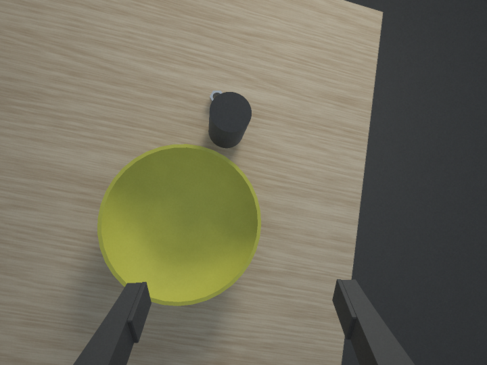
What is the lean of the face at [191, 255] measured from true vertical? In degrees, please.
90
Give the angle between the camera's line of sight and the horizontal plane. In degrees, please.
79
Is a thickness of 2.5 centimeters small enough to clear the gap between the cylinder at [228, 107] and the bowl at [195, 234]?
no
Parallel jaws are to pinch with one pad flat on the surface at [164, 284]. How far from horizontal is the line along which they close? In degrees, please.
45
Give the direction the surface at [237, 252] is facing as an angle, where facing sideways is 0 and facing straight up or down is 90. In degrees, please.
43
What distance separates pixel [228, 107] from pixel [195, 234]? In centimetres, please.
11.5
